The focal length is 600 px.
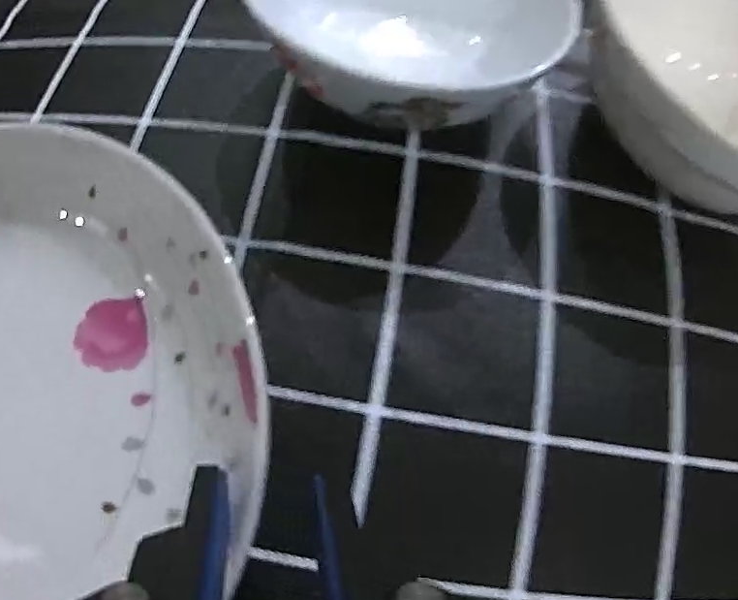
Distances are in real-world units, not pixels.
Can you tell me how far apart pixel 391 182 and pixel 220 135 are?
6.6 centimetres

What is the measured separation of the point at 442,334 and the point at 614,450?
0.067m

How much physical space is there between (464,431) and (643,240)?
0.103 m

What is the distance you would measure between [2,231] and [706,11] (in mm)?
293

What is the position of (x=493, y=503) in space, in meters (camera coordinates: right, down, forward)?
(0.038, 0.058, 0.164)

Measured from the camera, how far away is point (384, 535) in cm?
15.8

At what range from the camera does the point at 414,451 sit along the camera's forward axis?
0.169 meters

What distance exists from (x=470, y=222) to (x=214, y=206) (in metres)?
0.088

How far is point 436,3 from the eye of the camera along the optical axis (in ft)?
0.724

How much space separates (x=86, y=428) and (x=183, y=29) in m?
0.179

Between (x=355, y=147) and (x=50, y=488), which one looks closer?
(x=50, y=488)

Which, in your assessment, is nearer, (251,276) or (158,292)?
(158,292)

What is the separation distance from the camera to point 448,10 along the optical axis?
0.723 feet

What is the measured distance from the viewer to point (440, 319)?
0.186 metres

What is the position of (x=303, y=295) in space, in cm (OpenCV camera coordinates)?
(-2.0, -0.2, 18.6)

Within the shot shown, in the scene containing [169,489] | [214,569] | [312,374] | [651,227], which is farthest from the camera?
[651,227]

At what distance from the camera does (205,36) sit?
0.235 meters

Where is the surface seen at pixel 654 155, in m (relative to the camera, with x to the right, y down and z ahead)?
(0.101, -0.051, 0.187)

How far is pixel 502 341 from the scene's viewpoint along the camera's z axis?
0.607ft

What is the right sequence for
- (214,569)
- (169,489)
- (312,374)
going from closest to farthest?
(214,569) < (169,489) < (312,374)

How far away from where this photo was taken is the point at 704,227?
212 mm

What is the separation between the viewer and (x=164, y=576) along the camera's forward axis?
0.264 ft

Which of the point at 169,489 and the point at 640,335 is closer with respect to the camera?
the point at 169,489
